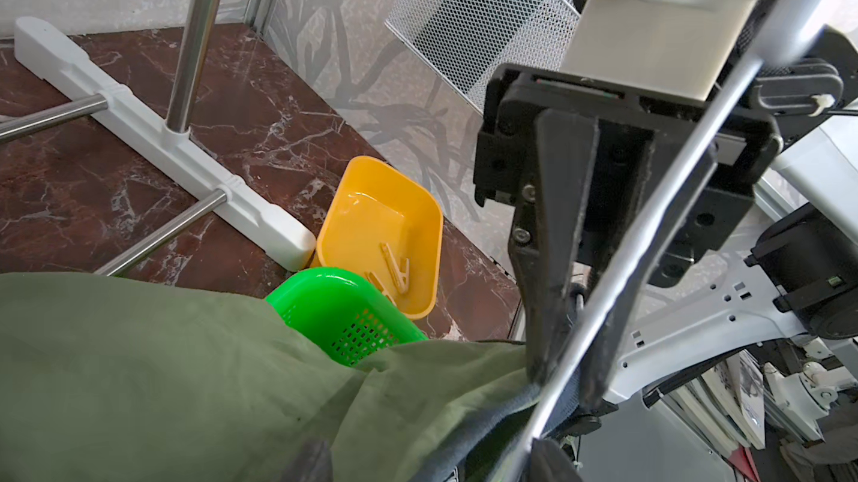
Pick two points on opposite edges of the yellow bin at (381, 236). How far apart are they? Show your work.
True size ≈ 18.0 cm
Edges: (331, 205), (439, 263)
Size in the image = sqrt((439 - 331)^2 + (263 - 205)^2) = 123 px
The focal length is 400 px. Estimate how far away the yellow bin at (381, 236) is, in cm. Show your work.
Distance = focal length * true size / size in the image = 400 * 18.0 / 123 = 58.5 cm
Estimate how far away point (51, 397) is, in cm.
23.2
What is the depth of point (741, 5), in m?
0.097
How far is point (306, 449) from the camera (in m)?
0.082
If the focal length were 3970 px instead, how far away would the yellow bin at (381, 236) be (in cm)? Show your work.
Distance = focal length * true size / size in the image = 3970 * 18.0 / 123 = 581.0 cm
